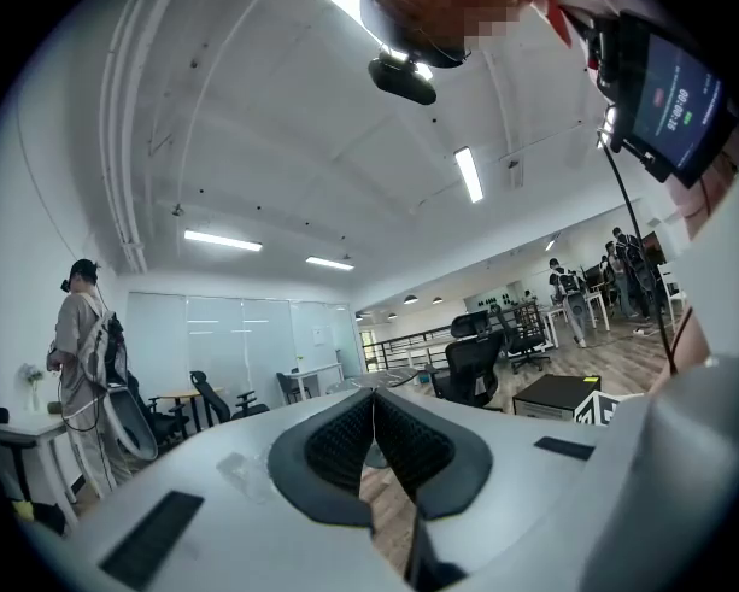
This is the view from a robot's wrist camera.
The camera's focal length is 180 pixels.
Hey, which is nearer the camera, point (504, 265) or point (256, 246)? Format: JSON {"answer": "point (256, 246)"}
Please identify which of point (408, 317) and point (282, 375) is nearest the camera. Format: JSON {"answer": "point (282, 375)"}
does point (206, 304) sit further than 1 m away from the lens
Format: JSON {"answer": true}
How far does the camera sit from point (332, 250)? Answer in meters. Format: JSON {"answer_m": 4.65}
Is point (379, 329) nearer than 9 m to the camera or not? Format: JSON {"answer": true}
Length of the straight line joining point (256, 246) and point (206, 304)? Answer in meters. Format: JSON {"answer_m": 1.50}
